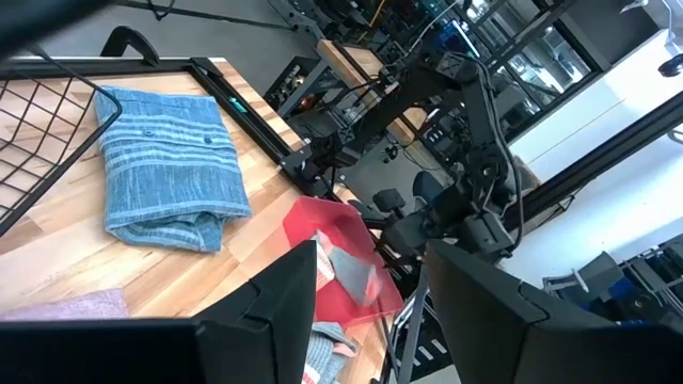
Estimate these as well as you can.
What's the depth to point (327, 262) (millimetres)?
652 millimetres
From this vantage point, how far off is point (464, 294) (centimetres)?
8.1 centimetres
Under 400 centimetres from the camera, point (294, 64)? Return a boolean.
true
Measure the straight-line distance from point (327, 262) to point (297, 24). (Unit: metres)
4.348 metres
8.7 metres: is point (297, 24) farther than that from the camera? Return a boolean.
false
